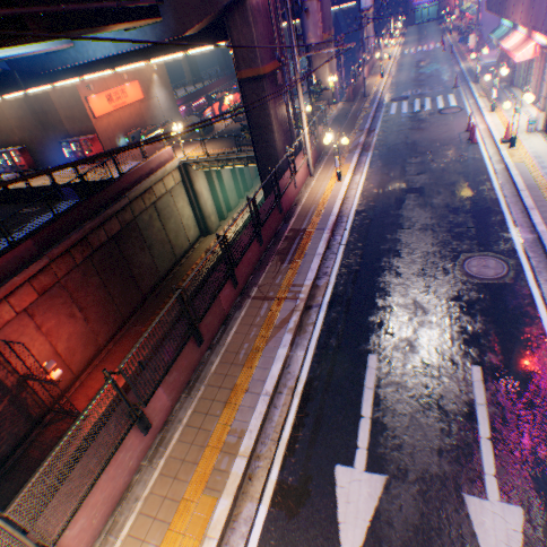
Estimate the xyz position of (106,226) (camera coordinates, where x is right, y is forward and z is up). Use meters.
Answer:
(-9.09, 19.41, 2.60)

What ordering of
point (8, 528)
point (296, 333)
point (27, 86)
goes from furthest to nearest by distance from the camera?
point (27, 86), point (296, 333), point (8, 528)

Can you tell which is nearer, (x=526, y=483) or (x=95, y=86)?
(x=526, y=483)

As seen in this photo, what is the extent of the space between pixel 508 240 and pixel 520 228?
76 cm

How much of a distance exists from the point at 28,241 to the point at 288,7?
47.7 ft

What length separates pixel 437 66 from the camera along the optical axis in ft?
114

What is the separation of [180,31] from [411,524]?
745 inches

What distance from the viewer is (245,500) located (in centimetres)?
663

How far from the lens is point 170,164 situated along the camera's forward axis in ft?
79.3

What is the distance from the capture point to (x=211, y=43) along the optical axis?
1702 cm

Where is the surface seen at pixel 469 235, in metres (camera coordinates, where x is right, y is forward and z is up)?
(6.27, 11.70, 1.24)

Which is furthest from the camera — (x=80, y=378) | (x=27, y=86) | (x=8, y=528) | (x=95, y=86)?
(x=95, y=86)

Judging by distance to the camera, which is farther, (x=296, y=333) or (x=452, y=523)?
(x=296, y=333)

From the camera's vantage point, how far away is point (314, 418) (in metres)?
7.65

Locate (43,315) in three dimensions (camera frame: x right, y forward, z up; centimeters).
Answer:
(-1048, 1629, -189)

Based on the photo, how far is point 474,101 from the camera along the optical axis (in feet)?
76.1

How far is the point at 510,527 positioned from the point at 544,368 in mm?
3320

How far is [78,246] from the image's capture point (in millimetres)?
17808

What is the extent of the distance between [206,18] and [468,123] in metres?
13.9

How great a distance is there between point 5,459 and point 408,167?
71.0 feet

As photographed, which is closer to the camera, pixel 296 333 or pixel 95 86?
pixel 296 333

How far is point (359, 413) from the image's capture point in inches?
298

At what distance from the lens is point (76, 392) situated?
1768 centimetres
